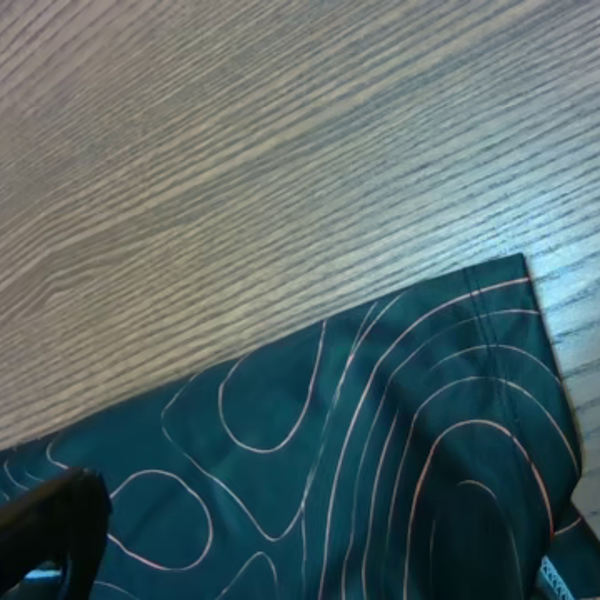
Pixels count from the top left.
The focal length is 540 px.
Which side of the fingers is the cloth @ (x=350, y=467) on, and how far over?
0.3 centimeters left
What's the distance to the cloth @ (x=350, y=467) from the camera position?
20.0 centimeters
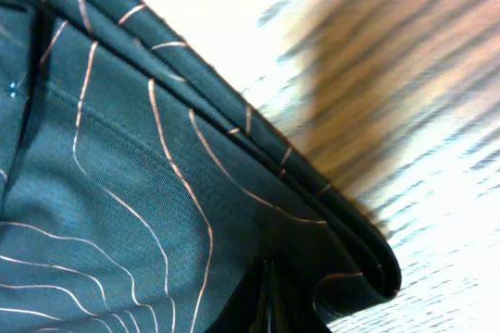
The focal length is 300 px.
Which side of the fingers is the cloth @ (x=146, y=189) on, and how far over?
3.5 centimeters left
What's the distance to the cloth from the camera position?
8.8 centimeters
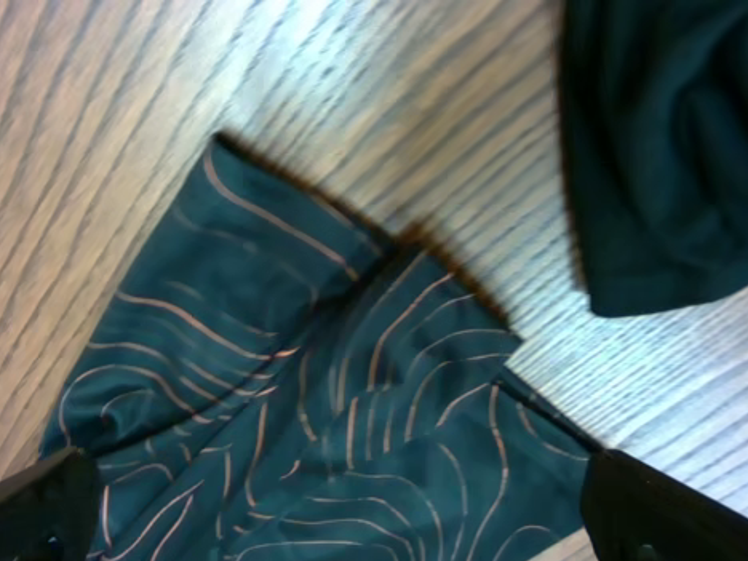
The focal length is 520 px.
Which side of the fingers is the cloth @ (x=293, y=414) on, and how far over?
1.8 centimeters left
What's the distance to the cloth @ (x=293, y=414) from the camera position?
19.6 centimeters
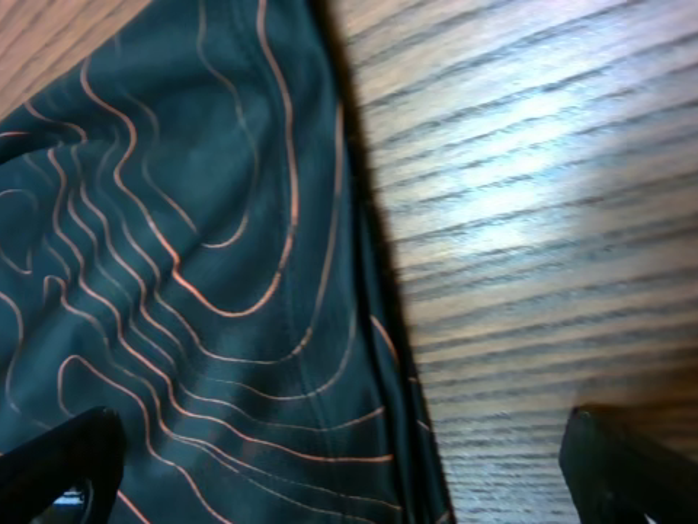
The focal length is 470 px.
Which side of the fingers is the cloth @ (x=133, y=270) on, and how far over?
6.5 centimeters left
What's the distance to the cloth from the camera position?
14.5 centimeters
